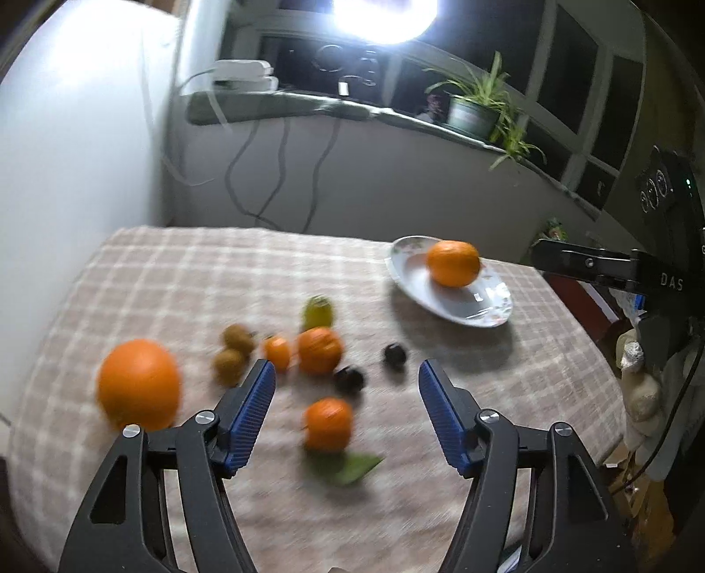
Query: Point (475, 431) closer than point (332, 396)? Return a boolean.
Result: true
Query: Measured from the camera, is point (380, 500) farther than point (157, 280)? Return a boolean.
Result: false
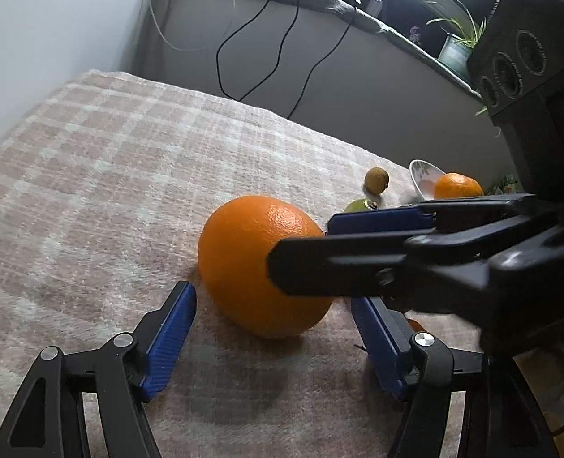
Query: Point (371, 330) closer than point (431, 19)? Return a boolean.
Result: true
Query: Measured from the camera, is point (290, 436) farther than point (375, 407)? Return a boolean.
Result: false
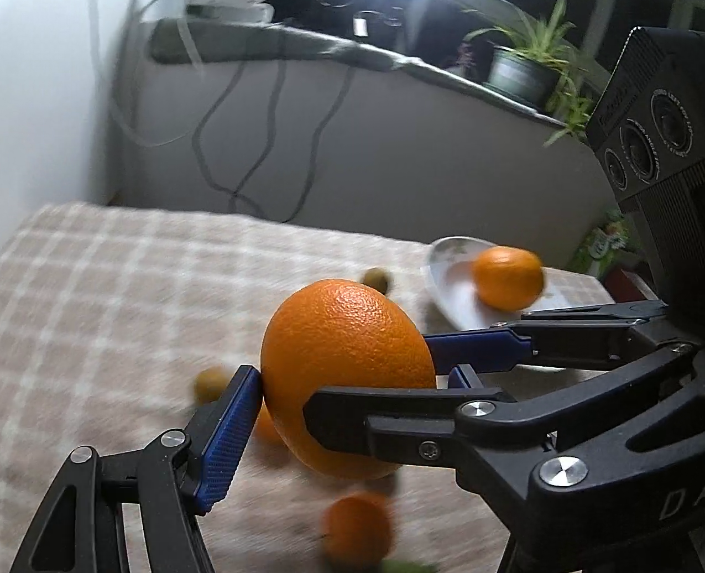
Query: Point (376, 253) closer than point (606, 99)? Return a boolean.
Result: false
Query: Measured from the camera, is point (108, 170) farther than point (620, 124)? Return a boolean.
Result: true
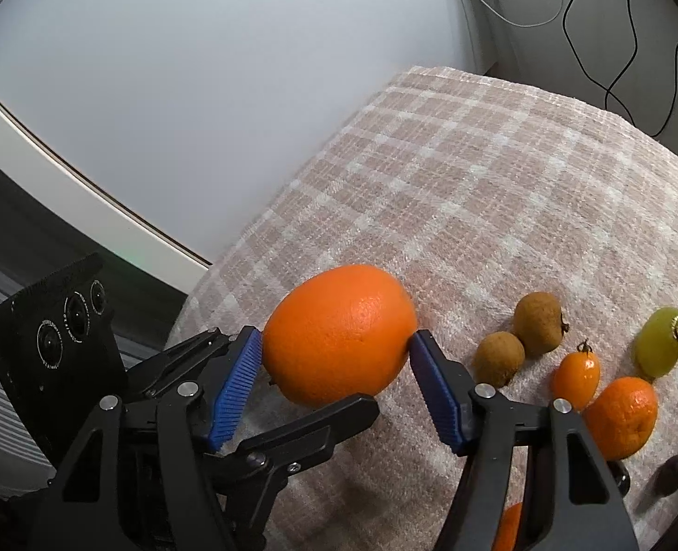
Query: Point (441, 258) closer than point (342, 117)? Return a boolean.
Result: true
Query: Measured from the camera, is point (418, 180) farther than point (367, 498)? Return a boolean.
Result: true
